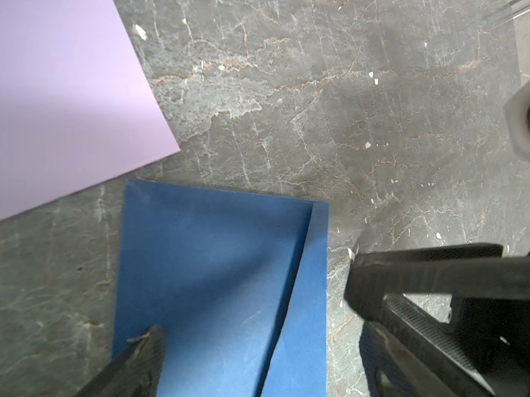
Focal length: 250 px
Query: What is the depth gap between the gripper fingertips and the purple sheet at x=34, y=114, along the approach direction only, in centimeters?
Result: 2.3 centimeters ahead.
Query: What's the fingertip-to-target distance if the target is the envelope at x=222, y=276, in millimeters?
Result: Something like 32 millimeters.
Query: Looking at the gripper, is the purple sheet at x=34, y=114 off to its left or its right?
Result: Easy: left.
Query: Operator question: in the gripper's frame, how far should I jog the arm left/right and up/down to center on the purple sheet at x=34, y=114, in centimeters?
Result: It's 7.5 centimeters to the left and 7.5 centimeters up in the gripper's frame.
